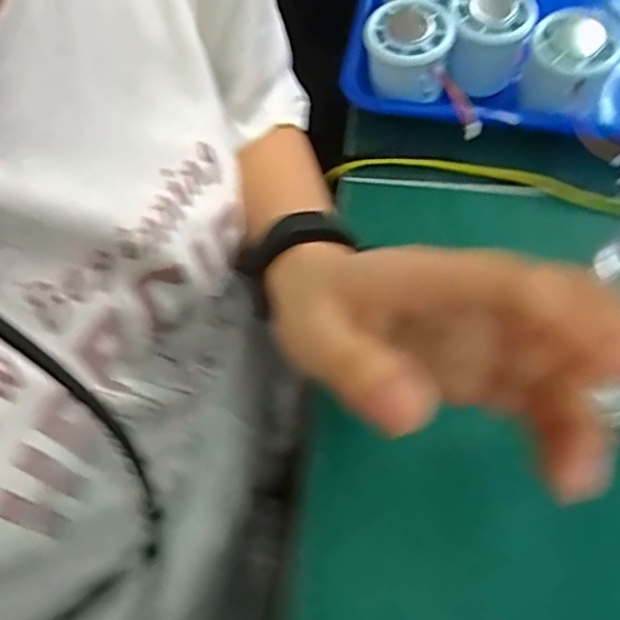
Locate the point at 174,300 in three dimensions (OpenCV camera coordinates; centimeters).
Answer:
(-6.1, -0.4, 28.7)

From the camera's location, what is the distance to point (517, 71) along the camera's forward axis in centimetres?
43.2

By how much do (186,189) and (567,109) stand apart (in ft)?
0.872

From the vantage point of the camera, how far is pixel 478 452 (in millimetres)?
604

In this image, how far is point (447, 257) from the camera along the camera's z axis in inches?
7.86

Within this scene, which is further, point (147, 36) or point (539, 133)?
point (539, 133)

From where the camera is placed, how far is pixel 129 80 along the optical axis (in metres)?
0.245

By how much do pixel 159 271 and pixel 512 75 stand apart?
0.994 feet

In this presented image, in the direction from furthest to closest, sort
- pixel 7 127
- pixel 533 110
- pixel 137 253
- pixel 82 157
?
pixel 533 110, pixel 137 253, pixel 82 157, pixel 7 127

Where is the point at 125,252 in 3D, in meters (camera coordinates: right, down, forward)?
(-0.073, -0.023, 0.253)

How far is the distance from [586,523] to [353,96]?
39.0cm

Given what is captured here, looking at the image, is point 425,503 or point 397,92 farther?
point 425,503

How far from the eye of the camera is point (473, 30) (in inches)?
16.35

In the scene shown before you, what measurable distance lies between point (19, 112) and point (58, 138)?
1.7 cm

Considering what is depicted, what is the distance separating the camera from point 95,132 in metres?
0.235

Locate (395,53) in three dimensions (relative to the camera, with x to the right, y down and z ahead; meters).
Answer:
(0.055, -0.165, 0.406)

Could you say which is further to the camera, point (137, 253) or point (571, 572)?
point (571, 572)

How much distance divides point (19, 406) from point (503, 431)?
0.468 m

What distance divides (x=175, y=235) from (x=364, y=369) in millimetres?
110

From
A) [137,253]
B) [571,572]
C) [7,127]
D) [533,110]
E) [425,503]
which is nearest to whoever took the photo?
[7,127]

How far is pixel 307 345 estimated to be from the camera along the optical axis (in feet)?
0.758

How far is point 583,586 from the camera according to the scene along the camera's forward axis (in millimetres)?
530

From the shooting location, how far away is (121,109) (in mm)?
244
